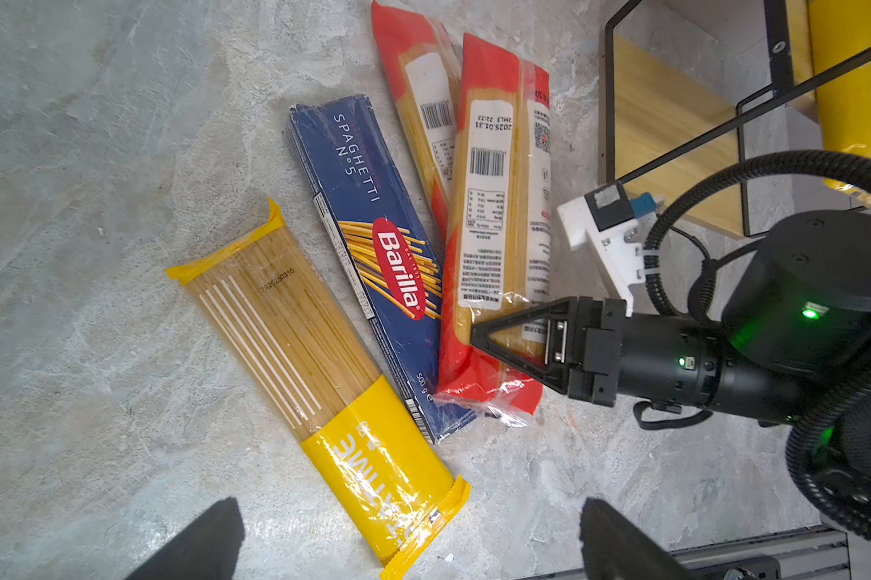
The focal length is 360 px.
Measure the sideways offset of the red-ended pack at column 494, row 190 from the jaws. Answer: Right 6.7 centimeters
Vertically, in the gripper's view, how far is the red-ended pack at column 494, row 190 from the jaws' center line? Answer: Up 3.1 centimeters
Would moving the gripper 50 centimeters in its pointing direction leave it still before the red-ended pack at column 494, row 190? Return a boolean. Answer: False
